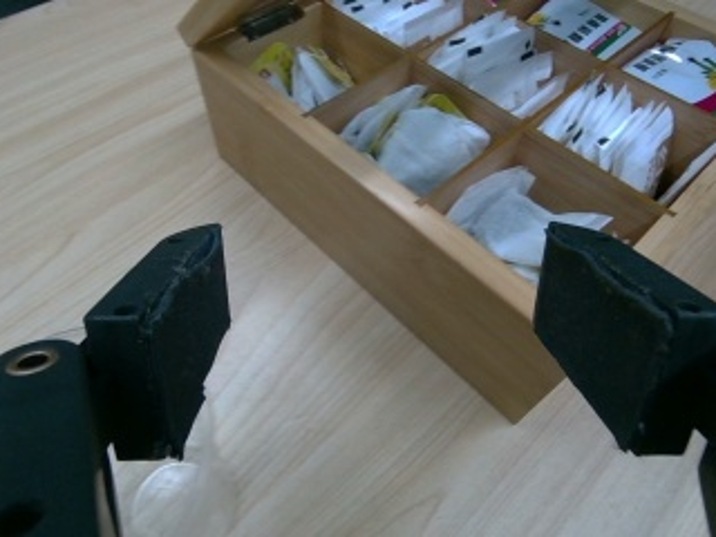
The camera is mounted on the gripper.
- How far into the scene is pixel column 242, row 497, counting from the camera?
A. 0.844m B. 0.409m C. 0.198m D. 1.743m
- C. 0.198m
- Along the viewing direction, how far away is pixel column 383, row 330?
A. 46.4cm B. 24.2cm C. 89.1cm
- B. 24.2cm
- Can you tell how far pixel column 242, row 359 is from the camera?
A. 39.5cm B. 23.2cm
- B. 23.2cm
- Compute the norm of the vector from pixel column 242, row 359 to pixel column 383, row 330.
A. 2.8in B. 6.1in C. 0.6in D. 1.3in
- A. 2.8in
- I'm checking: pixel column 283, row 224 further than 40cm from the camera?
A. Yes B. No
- B. No
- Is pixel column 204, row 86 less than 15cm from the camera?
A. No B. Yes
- A. No
